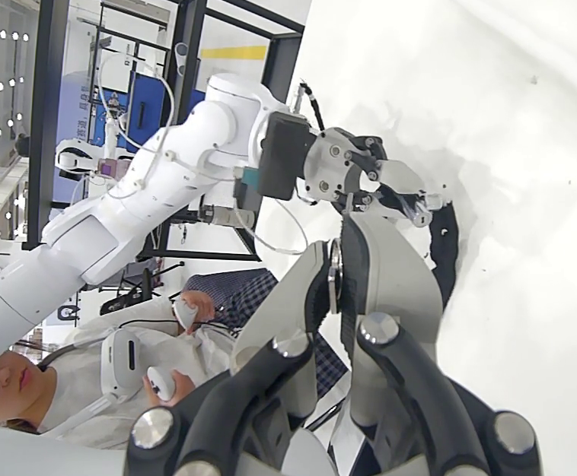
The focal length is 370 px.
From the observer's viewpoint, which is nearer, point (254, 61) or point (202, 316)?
point (202, 316)

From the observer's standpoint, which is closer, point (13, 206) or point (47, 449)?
point (47, 449)

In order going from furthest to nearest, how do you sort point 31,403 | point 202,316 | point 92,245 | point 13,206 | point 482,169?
point 13,206, point 202,316, point 31,403, point 92,245, point 482,169

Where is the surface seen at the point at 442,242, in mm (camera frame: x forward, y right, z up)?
(367, 160, -5)

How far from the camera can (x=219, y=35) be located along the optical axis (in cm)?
356.2

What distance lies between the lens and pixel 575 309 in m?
0.27

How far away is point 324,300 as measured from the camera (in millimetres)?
114

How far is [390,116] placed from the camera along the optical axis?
19.13 inches

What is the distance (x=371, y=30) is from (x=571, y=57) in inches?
13.79

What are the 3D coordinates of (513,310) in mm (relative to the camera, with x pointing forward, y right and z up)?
(314, 210, -70)

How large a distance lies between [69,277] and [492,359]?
1.854 feet

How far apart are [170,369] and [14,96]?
20.537 feet

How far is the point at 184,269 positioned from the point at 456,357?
12.164ft

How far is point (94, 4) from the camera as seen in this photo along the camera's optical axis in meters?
4.65

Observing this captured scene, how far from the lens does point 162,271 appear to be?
4.08 metres

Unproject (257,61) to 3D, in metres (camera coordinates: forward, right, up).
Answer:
(2.585, -0.228, 1.221)

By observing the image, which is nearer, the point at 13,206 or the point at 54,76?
the point at 54,76

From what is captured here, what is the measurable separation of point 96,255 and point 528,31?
0.59m

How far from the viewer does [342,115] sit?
23.17 inches

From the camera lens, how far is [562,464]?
0.26 meters

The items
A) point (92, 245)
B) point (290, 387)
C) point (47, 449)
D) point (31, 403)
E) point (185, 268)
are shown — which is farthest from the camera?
point (185, 268)

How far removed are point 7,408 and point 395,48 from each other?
36.26 inches

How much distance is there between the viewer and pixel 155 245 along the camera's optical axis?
124.6cm
